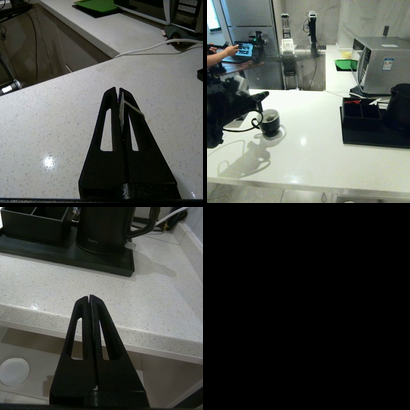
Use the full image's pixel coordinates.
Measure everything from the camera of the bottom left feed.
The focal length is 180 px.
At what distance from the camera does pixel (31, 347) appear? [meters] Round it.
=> 0.68 m
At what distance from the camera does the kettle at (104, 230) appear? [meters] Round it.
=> 0.42 m
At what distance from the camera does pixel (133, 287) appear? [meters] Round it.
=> 0.39 m
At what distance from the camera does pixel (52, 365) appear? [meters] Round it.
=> 0.66 m
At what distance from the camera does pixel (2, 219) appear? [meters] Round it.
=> 0.42 m
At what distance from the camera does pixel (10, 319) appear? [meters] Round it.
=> 0.29 m
